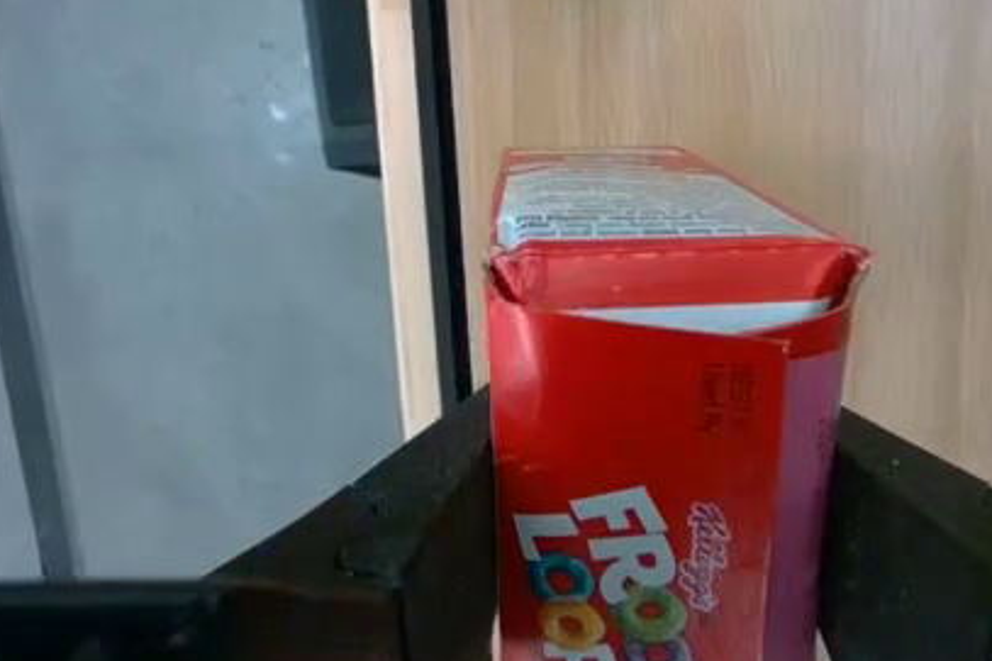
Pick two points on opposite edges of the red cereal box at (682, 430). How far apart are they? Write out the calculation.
True size ~ 3.4 cm
Edges: (493, 430), (834, 430)
Apparent size = 834 - 493 = 341 px
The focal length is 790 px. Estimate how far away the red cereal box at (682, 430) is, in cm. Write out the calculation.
Depth = focal length * true size / apparent size = 790 * 3.4 / 341 = 7.9 cm
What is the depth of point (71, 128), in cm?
119.4
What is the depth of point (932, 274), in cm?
20.2
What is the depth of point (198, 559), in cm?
131.9
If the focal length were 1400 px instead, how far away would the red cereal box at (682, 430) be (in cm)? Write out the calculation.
Depth = focal length * true size / apparent size = 1400 * 3.4 / 341 = 14.0 cm
